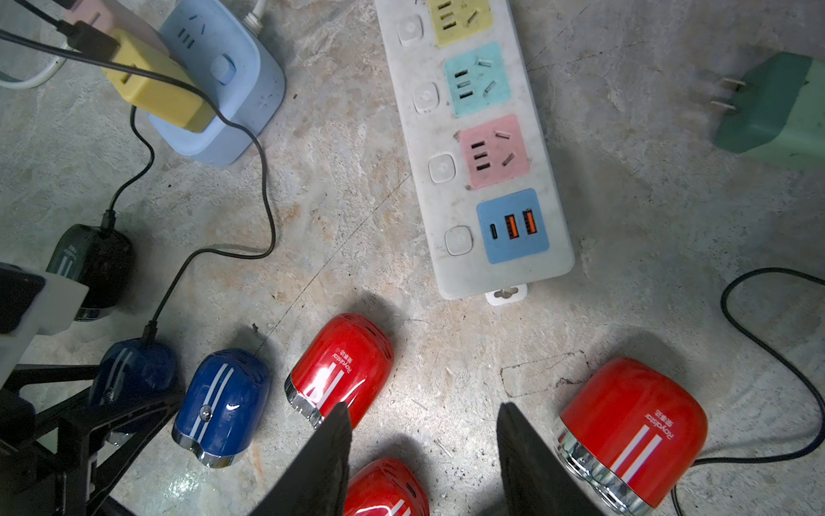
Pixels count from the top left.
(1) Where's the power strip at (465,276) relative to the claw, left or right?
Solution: Right for the power strip at (465,276).
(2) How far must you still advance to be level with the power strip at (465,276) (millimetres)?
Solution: Roughly 85 mm ahead of the tips.
